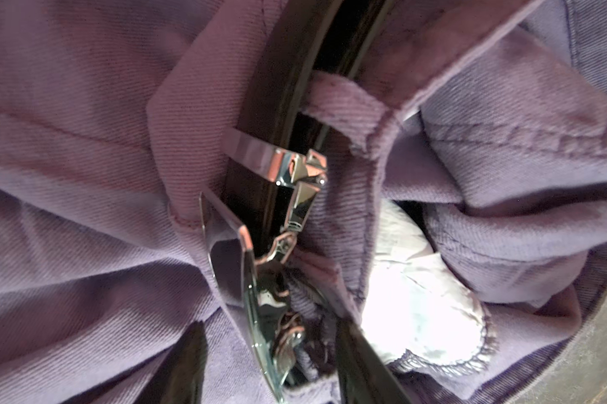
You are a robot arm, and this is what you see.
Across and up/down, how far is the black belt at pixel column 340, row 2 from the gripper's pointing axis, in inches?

It's 0.7 in to the right and 3.6 in up.

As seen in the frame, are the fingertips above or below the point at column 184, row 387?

In the frame, the fingertips are above the point at column 184, row 387.

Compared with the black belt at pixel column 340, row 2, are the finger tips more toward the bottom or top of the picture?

The finger tips are closer to the bottom edge than the black belt at pixel column 340, row 2.

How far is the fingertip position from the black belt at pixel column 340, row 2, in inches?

3.8 in away.

